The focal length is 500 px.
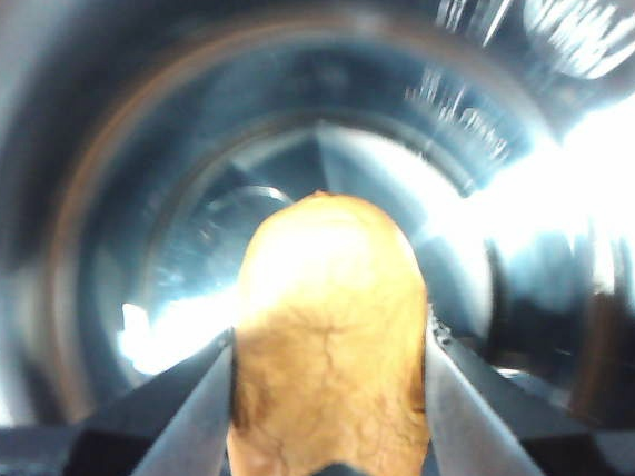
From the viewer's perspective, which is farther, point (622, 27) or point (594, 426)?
point (594, 426)

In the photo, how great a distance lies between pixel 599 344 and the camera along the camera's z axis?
0.149 meters

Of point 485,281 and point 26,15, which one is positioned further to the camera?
point 485,281

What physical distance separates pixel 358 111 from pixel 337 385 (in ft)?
0.411

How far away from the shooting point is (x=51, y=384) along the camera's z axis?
0.178 meters

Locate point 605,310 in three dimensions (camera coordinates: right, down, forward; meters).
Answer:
(0.087, 0.022, 0.149)

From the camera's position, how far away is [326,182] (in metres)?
0.216

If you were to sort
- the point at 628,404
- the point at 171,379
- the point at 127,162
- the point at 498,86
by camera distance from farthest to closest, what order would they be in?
the point at 127,162, the point at 498,86, the point at 628,404, the point at 171,379

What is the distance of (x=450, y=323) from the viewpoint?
0.201 meters

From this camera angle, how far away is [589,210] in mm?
152

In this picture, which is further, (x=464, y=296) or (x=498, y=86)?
(x=464, y=296)

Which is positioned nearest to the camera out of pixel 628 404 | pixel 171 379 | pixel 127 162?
pixel 171 379

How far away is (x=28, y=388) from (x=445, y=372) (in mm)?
139

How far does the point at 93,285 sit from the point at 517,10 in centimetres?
17.3

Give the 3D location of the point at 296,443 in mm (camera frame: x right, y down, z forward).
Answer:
(-5, 45, 110)

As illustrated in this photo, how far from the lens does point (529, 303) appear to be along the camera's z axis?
17.7cm

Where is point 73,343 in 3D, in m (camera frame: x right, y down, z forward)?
(-0.091, 0.039, 0.190)

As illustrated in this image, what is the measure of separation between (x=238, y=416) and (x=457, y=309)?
11.4 cm

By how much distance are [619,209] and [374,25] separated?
0.095 metres

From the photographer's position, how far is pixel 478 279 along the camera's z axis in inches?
7.80

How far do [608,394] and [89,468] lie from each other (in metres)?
0.136

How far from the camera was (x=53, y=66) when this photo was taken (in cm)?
15.3

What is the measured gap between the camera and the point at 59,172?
0.580ft
